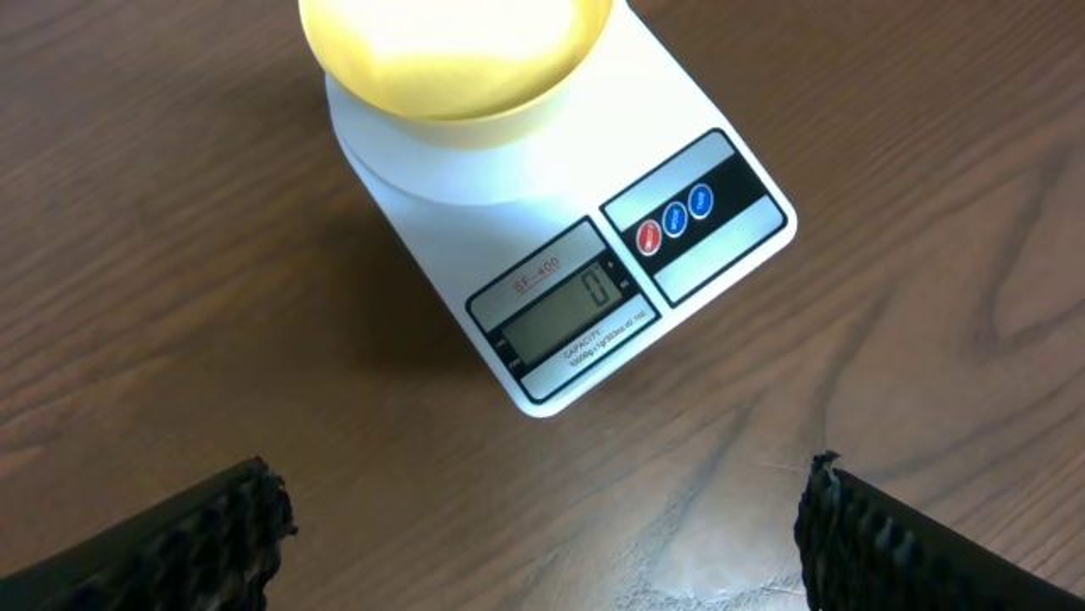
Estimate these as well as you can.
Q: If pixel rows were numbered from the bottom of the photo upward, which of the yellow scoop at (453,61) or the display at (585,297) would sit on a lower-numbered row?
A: The display
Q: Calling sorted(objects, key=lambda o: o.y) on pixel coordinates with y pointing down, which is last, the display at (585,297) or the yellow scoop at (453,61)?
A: The display
